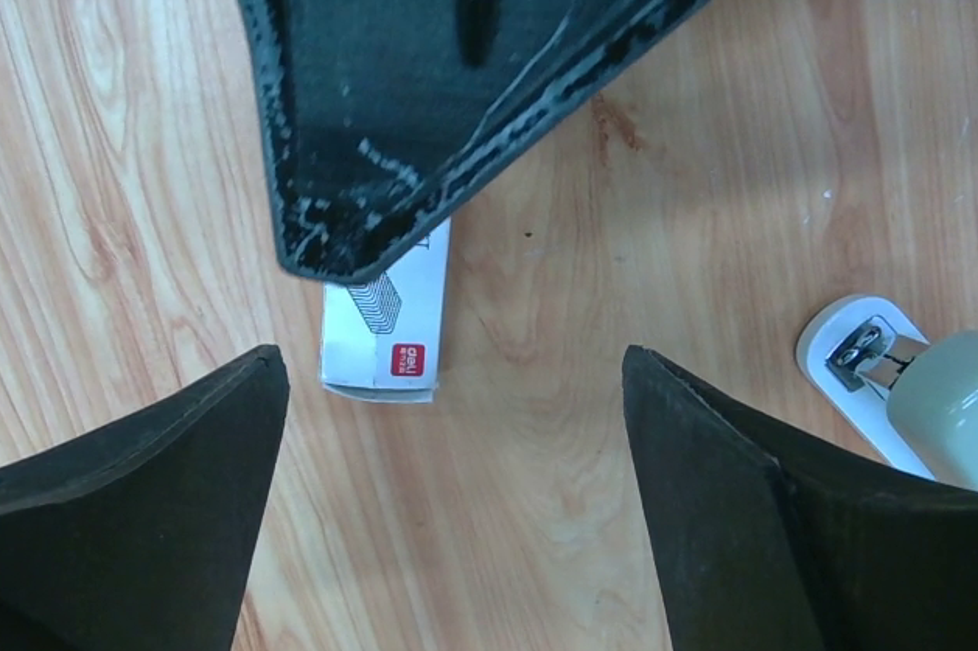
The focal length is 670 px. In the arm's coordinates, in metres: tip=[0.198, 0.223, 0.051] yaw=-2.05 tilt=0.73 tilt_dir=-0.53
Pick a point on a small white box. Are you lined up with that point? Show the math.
Small white box: pixel (381, 313)
Going straight down, the gripper lands at: (428, 343)
Gap right in the image ~ -0.012 m
Gap up in the image ~ 0.007 m
Image right, in the arm's axes = (cos(yaw), sin(yaw)) = (cos(-2.05), sin(-2.05)) = (-0.461, -0.887)
Image up, in the arm's axes = (-sin(yaw), cos(yaw)) = (0.887, -0.461)
Move = gap right * image right + gap up * image up = -0.012 * (-0.461, -0.887) + 0.007 * (0.887, -0.461) = (0.012, 0.007) m
Target = tip + move = (0.198, 0.223) + (0.012, 0.007) = (0.210, 0.230) m
Length of the move = sqrt(0.012**2 + 0.007**2) = 0.014 m
Lined up (within 0.02 m)? 0.014 < 0.02, so yes
